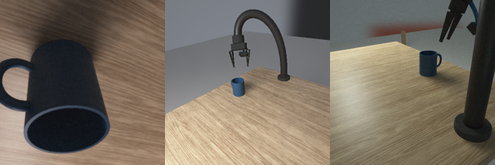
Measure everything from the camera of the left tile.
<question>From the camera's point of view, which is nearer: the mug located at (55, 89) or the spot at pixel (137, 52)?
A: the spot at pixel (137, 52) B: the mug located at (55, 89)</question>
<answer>B</answer>
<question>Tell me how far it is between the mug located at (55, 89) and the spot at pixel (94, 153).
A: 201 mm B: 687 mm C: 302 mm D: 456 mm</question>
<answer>C</answer>
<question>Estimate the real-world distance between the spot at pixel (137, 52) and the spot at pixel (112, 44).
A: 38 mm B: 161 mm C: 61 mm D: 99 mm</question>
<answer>A</answer>
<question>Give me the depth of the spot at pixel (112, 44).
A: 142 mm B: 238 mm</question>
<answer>B</answer>
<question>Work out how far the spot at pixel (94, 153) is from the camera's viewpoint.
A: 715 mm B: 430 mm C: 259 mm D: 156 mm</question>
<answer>B</answer>
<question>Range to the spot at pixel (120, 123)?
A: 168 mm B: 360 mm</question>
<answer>B</answer>
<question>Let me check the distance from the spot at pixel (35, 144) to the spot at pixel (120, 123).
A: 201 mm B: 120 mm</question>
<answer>A</answer>
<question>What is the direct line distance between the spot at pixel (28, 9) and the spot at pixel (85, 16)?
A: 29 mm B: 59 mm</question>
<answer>B</answer>
